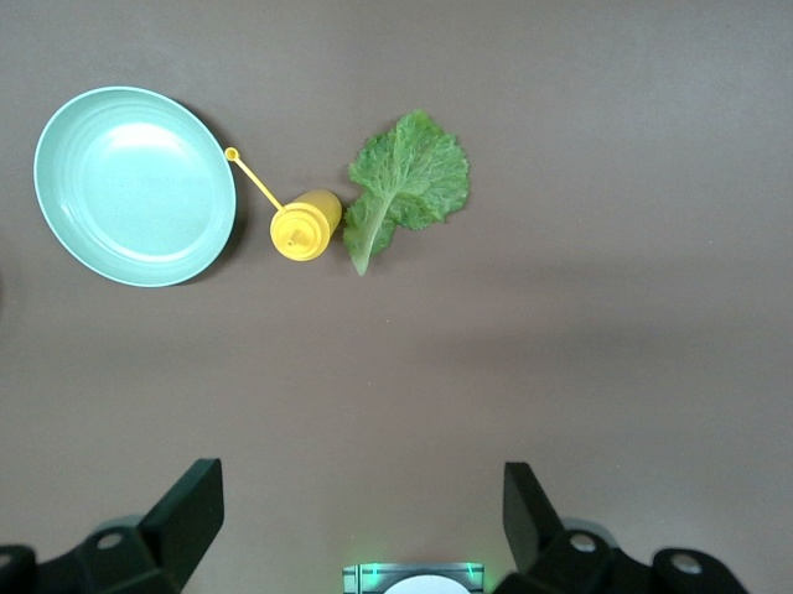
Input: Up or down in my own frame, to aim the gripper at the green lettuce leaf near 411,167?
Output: Up
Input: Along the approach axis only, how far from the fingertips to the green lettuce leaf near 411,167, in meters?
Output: Roughly 0.347 m
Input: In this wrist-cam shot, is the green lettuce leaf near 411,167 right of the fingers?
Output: Yes
